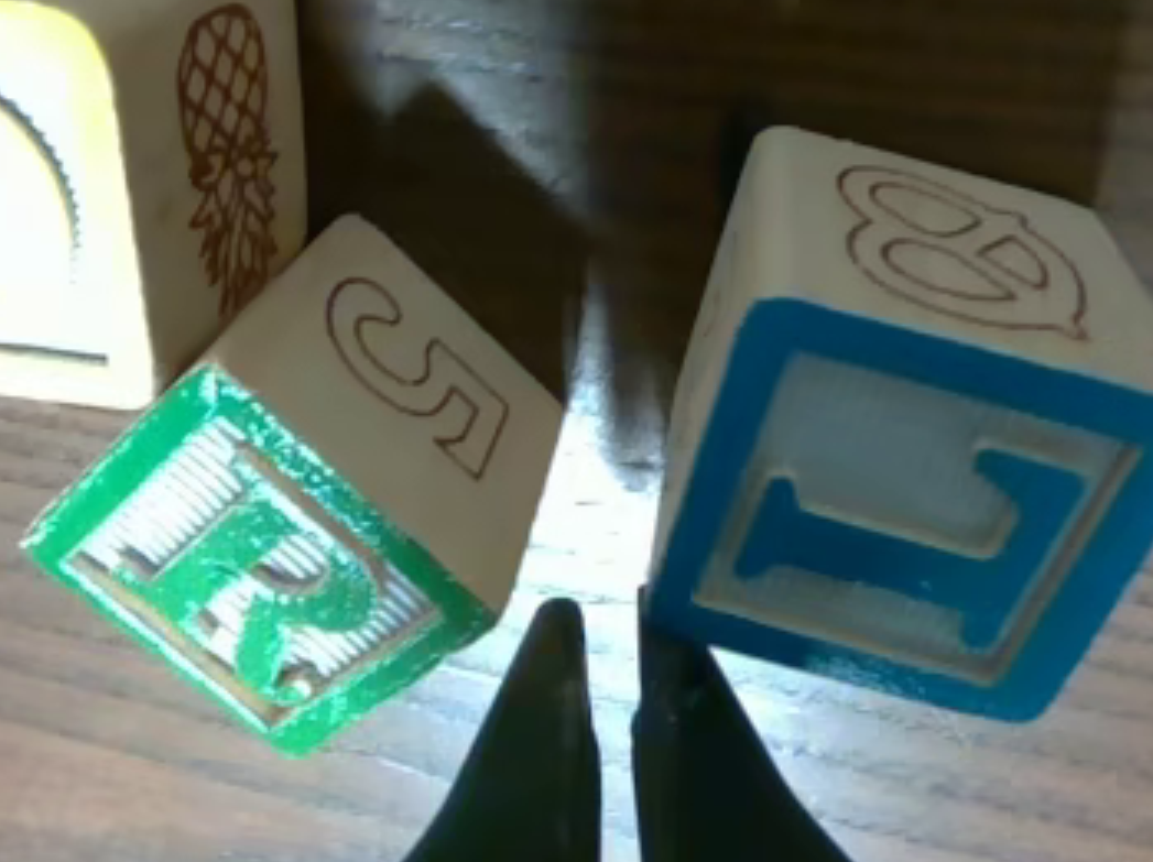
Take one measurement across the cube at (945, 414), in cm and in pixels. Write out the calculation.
Physical span ≈ 4.0 cm
Endpoints: (874, 684), (1007, 186)
Span in the image = √((1007 − 874)² + (684 − 186)²) = 515 px
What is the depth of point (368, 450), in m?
0.084
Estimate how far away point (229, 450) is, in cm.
8.0
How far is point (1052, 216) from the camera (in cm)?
8.5
